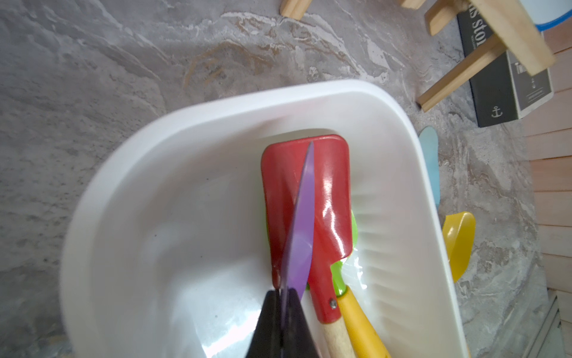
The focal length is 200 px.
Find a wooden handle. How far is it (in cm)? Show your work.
Position in the image: (338, 342)
Opposite edges: (327, 344), (349, 337)
Span in the image = sqrt((349 - 327)^2 + (344 - 337)^2) = 23 px
Real span ≈ 1.6 cm
Distance from the camera = focal length * real span / span in the image = 200 * 1.6 / 23 = 13.9 cm
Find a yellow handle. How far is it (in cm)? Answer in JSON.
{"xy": [368, 346], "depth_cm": 14.0}
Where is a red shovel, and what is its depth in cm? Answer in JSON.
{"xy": [283, 155], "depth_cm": 11.5}
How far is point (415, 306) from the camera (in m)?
0.15
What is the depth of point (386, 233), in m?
0.15
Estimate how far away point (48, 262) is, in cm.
9.3
